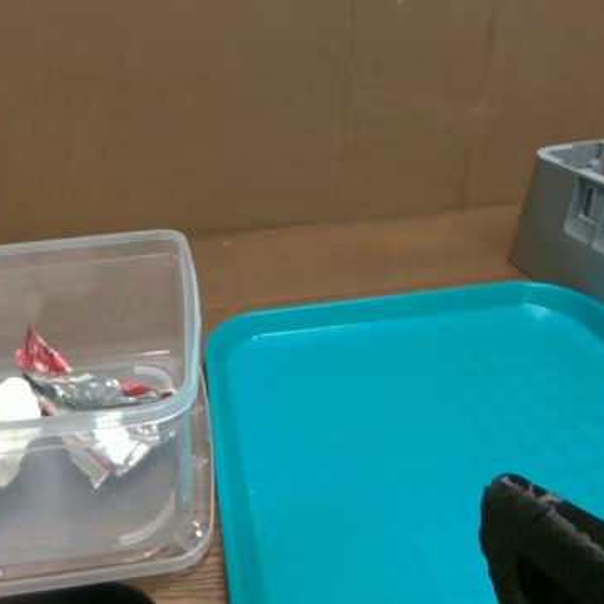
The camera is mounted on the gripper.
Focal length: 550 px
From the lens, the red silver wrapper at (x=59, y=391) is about 331 millimetres away.
